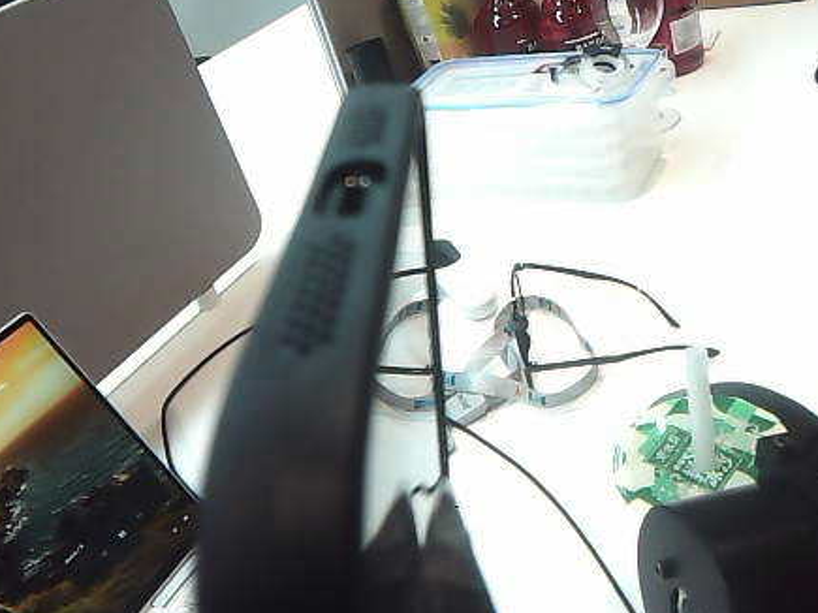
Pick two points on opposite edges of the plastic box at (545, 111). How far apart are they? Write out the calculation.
Actual span ≈ 16.2 cm
Endpoints: (543, 55), (550, 198)
Span in the image = sqrt((550 - 543)^2 + (198 - 55)^2) = 143 px
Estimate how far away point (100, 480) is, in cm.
55.9
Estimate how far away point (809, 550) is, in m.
0.219
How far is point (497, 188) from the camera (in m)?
0.926
